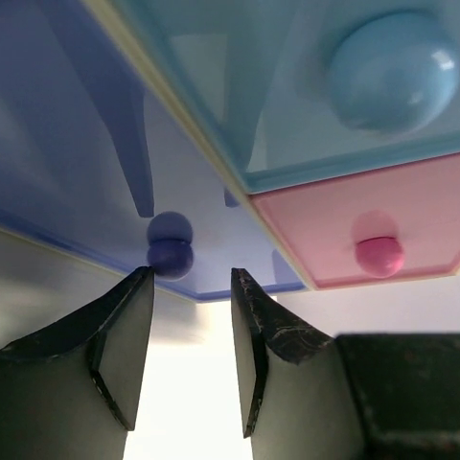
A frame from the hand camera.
Please find the distance between the violet-blue knob @ (169, 245) and the gripper's fingertips. 1.6 cm
